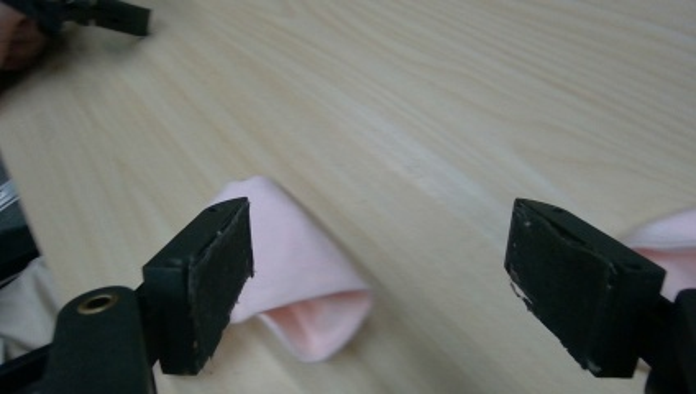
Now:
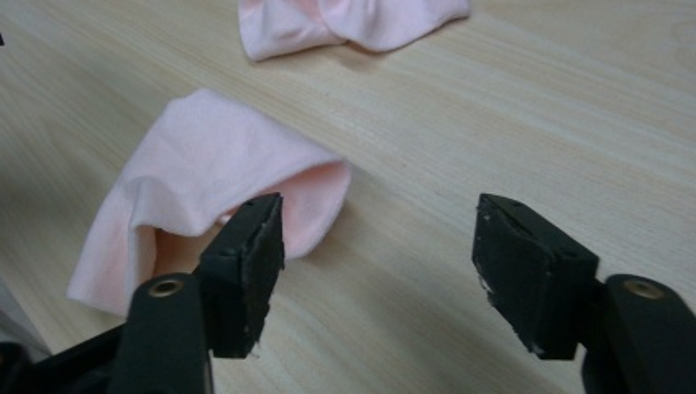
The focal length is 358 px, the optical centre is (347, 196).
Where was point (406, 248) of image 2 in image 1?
[406, 369]
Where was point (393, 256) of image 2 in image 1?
[393, 373]
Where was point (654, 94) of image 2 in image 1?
hidden
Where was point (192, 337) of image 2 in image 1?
on the gripper
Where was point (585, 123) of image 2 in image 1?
hidden
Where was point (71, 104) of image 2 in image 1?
[142, 150]
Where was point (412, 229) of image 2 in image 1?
[415, 352]
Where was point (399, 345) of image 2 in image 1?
out of view
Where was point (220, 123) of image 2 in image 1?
[269, 218]
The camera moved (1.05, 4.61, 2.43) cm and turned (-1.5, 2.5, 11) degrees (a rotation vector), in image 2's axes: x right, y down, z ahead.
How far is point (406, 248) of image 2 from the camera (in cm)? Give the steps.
In image 1: (406, 369)
Lens distortion: small
With the camera's turn undone = (406, 369) rotated by (1.5, -2.5, -11) degrees = (420, 344)
Parallax in y = 344 - 248 = 96 px
Pixels from centre = 344 - 196 = 148 px
Depth = (focal length × move down - pixels from centre × move ahead) / parallax = (358 × 4.61 - 148 × 2.43) / 96 = (1650.38 - 359.64) / 96 = 1290.74 / 96 = 13.4 cm
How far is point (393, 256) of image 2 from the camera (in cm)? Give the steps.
In image 1: (393, 373)
Lens distortion: small
With the camera's turn undone = (393, 373) rotated by (1.5, -2.5, -11) degrees = (408, 350)
Parallax in y = 350 - 256 = 94 px
Pixels from centre = 350 - 196 = 154 px
Depth = (focal length × move down - pixels from centre × move ahead) / parallax = (358 × 4.61 - 154 × 2.43) / 94 = (1650.38 - 374.22) / 94 = 1276.16 / 94 = 13.6 cm
